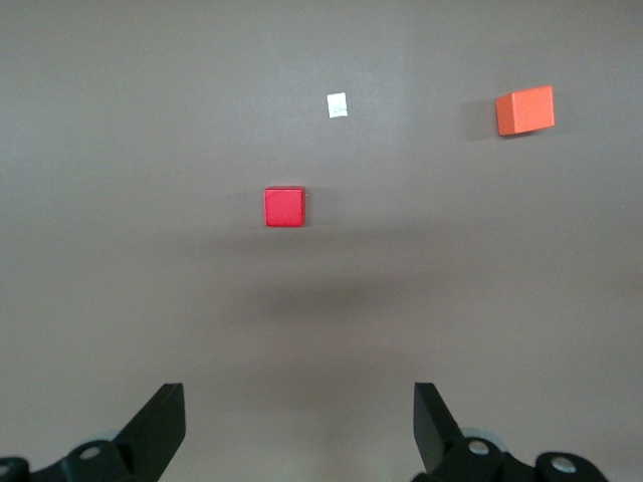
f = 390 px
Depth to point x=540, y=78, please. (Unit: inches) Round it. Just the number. 20
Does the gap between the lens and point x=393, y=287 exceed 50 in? no
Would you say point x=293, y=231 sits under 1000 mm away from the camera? yes
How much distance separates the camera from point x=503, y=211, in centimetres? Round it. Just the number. 55
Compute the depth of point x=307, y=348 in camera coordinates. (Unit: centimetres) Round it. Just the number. 59
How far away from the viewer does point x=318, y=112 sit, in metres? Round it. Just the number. 0.52
